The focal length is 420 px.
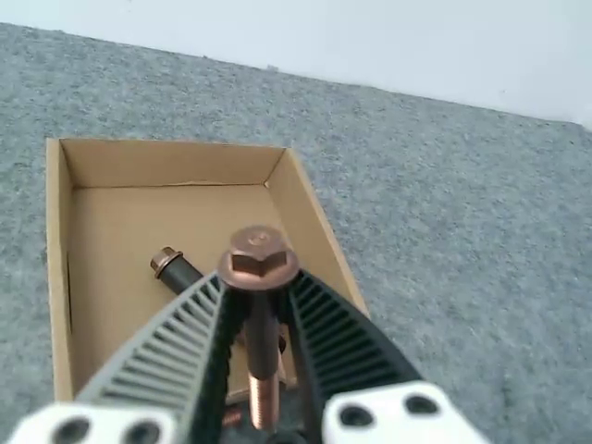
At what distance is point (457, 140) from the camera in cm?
46.4

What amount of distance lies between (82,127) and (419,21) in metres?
0.333

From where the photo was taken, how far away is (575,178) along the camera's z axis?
507mm

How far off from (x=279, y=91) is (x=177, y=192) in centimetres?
17.7

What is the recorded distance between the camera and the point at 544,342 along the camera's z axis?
1.030 feet

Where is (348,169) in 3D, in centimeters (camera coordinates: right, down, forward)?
(4.7, -4.6, 36.4)

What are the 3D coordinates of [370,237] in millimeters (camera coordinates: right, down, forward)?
(58, 11, 320)

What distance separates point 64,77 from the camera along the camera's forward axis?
308 mm

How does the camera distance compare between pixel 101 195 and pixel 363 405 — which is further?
pixel 101 195

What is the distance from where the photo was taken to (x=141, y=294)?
0.225 meters

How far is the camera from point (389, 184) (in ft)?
1.218

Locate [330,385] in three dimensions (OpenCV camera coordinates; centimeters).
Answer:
(0.7, 3.2, 8.2)

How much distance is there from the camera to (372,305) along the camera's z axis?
0.278m

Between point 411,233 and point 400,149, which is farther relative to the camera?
point 400,149

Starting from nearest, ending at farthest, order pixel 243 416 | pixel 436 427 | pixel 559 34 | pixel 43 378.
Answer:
pixel 436 427
pixel 43 378
pixel 243 416
pixel 559 34

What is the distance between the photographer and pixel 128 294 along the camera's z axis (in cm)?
22.2

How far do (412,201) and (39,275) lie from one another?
0.929 feet

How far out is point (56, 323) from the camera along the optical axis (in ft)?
0.534

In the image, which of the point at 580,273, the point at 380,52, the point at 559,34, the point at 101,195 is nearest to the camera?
the point at 101,195

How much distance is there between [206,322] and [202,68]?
1.084ft

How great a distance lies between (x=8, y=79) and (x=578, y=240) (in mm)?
513

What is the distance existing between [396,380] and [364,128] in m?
0.360

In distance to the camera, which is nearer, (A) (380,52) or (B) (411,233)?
(B) (411,233)
